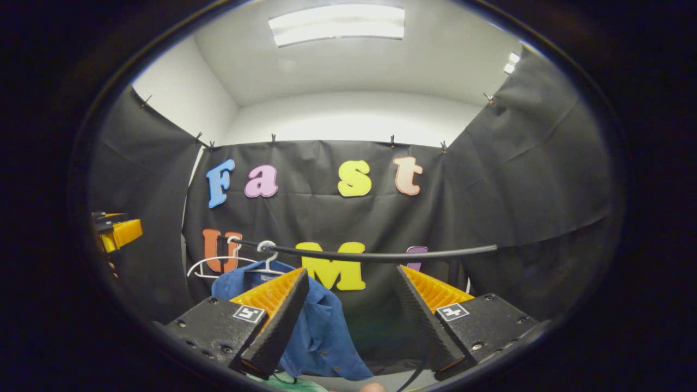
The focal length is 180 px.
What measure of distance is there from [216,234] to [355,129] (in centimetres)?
164.6

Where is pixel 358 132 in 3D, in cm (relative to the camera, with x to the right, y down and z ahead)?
(9.0, -80.6, 169.7)

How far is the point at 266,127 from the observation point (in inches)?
65.85

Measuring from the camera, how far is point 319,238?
0.862 m

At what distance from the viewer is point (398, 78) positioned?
1.731 m

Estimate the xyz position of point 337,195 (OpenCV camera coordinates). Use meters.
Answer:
(-0.069, -0.032, 0.961)

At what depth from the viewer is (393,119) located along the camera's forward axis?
1775 millimetres

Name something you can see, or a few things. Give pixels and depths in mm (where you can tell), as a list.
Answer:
- rod (370, 256): 278 mm
- shirt (321, 332)

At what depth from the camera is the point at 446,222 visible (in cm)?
95.6

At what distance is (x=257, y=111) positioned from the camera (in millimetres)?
1771

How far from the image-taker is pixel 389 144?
1.130 m

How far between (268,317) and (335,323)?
1.286 ft

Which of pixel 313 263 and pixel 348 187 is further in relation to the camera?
pixel 348 187

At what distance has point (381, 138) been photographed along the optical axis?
1177 mm

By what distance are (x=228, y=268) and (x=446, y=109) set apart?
304.3cm

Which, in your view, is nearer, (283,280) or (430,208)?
(283,280)

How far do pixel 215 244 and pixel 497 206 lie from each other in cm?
152.0

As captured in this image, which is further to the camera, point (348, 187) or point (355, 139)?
point (355, 139)
